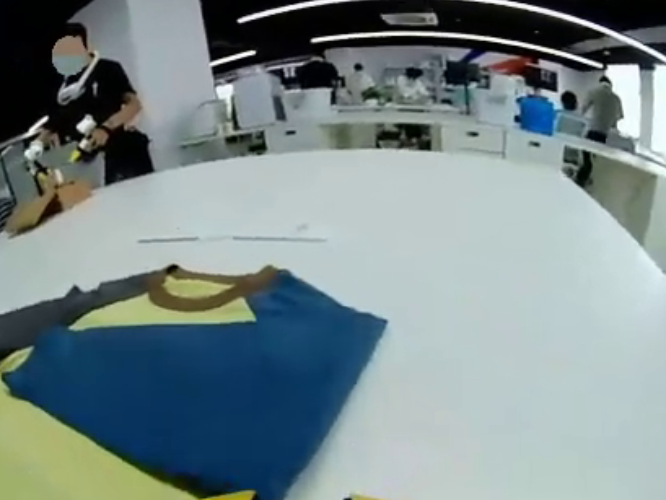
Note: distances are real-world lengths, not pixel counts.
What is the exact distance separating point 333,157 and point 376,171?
21.6 centimetres

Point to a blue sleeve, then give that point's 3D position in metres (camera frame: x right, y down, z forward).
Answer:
(189, 380), at (-0.088, 0.078, 0.188)

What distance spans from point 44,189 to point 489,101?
2352 mm

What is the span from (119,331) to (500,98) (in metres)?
2.33

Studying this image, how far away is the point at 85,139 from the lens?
1.05m

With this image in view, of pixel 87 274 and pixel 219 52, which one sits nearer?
pixel 87 274

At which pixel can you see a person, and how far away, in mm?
[92, 103], 1136 mm

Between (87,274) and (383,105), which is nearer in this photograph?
(87,274)

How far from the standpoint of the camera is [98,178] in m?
1.24

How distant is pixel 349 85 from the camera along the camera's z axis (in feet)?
16.98

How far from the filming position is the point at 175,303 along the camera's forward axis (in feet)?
0.91

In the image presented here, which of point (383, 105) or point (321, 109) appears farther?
point (383, 105)

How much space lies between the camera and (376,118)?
2345mm

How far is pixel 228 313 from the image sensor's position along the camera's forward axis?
25.6 centimetres

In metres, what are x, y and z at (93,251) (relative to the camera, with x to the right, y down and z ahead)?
(-0.387, -0.019, 0.471)

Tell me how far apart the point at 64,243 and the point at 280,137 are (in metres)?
1.87

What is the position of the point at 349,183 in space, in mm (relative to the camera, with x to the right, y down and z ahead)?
(30, -118, 599)

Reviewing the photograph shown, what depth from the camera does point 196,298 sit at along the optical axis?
280 millimetres

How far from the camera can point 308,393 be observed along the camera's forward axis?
17.3cm
